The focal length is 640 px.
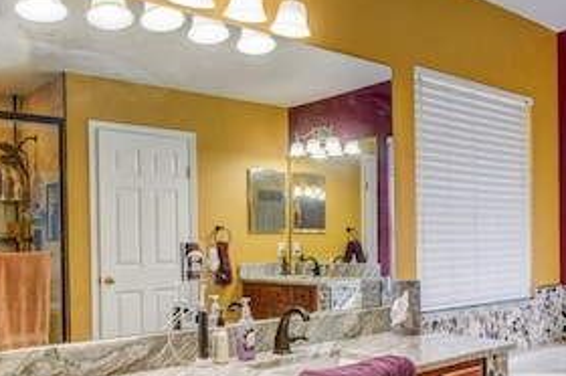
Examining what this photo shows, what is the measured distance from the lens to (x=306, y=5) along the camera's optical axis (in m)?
2.76

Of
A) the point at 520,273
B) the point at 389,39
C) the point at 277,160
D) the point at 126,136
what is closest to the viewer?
the point at 126,136

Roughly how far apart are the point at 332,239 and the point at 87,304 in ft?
3.69

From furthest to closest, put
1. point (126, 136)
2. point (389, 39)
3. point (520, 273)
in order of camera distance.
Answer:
point (520, 273) → point (389, 39) → point (126, 136)

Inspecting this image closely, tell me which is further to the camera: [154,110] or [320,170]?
[320,170]

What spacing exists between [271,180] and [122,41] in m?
0.75

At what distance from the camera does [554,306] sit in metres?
3.79

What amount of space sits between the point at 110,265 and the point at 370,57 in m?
1.55

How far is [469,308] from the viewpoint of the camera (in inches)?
129

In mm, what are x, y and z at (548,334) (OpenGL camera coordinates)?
(1617, -891, -3745)

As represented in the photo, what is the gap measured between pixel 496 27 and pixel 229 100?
1.88 meters

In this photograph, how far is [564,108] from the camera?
13.0 ft

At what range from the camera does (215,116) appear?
2.43 metres

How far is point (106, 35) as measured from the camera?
2172 millimetres

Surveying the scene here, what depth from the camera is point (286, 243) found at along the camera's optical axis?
8.46ft

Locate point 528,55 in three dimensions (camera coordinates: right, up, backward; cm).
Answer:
(145, 77, -382)

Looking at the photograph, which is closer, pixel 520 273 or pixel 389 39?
pixel 389 39

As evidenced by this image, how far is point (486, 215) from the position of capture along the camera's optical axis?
3.46 meters

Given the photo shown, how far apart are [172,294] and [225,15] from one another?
1.04 m

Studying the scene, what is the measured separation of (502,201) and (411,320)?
1.11m

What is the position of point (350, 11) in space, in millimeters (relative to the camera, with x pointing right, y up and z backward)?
(304, 768, -2910)

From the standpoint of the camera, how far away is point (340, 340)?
2669mm
